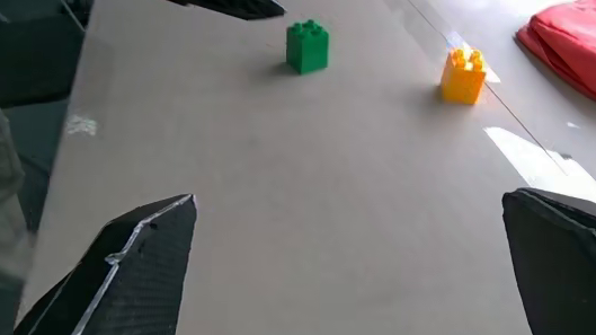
Panning a tight window horizontally from the yellow cube located at (463,73) toward the green cube located at (309,40): is that a pan to the left or right? left
To slide the yellow cube located at (463,73) until it touches the green cube located at (309,40), which way, right or left, must the yellow cube located at (463,73) be pushed as seen in the image? left
